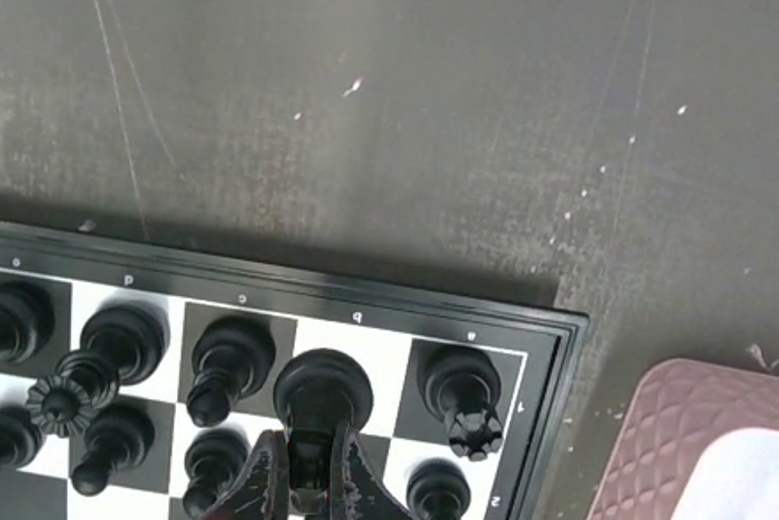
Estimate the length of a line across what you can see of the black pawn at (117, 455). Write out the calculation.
Actual size ≈ 1.8 cm
Opposite edges: (85, 441), (139, 465)
Apparent size = √((139 − 85)² + (465 − 441)²) = 59 px
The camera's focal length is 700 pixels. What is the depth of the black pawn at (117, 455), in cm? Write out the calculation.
Depth = focal length × actual size ÷ apparent size = 700 × 1.8 ÷ 59 = 21.4 cm
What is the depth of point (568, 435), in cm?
24.6
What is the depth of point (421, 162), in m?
0.217
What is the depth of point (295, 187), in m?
0.221
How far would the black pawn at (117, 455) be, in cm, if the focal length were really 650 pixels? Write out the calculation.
Depth = focal length × actual size ÷ apparent size = 650 × 1.8 ÷ 59 = 19.8 cm
